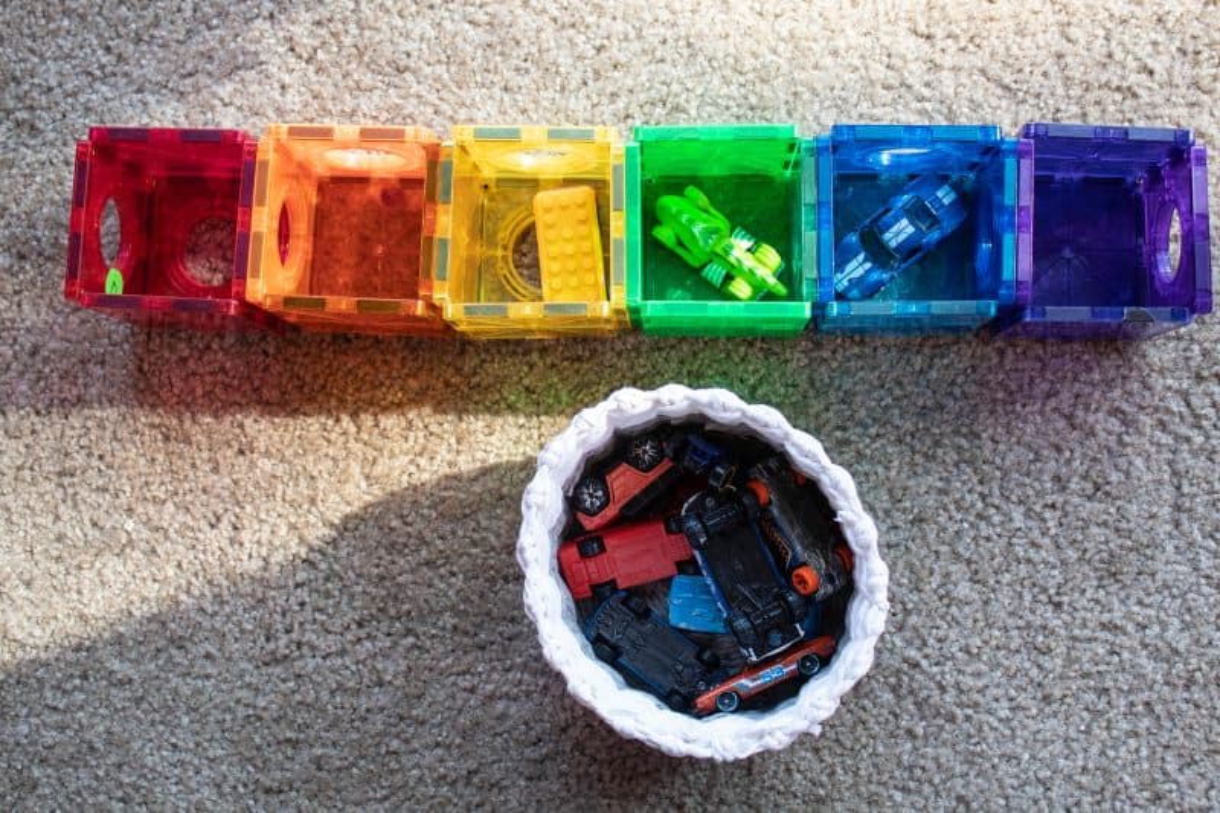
Question: Set the gripper width for the red pickup truck toy at pixel x=622, y=557: how wide is it, in millimetres?
Answer: 28 mm

Question: Is the breadth of the white woven basket smaller than 400 mm? (yes/no)
Answer: yes

Question: If I'm looking through this camera, how far away is the small green piece, in millimetres?
Answer: 675 mm

Question: Estimate the actual length of the small green piece. Answer in millimetres.
Answer: 74 mm

Question: Can you estimate how wide the small green piece actually is, in millimetres?
Answer: 27 mm

Question: Give me the direct distance from the small green piece at pixel x=719, y=247 to the red pickup truck toy at pixel x=622, y=557. Answer in millimetres.
Answer: 152 mm

